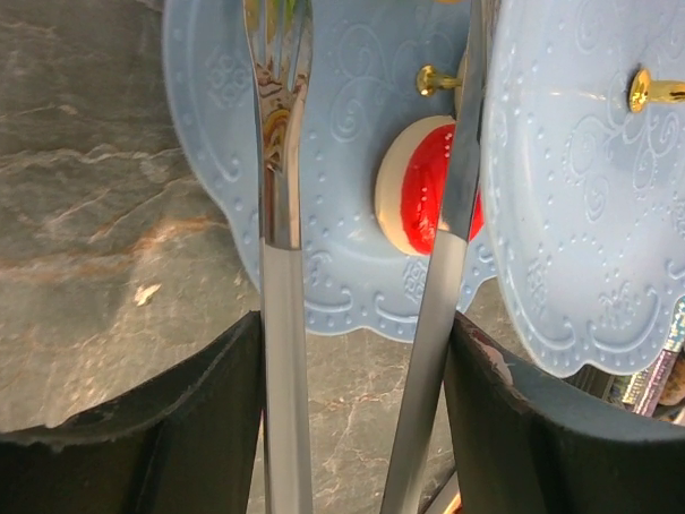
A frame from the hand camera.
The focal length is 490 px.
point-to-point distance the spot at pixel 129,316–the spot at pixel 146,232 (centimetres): 3
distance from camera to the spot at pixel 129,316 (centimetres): 19
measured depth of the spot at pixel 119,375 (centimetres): 19
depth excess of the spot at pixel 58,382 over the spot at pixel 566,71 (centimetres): 4
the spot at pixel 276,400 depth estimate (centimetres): 12
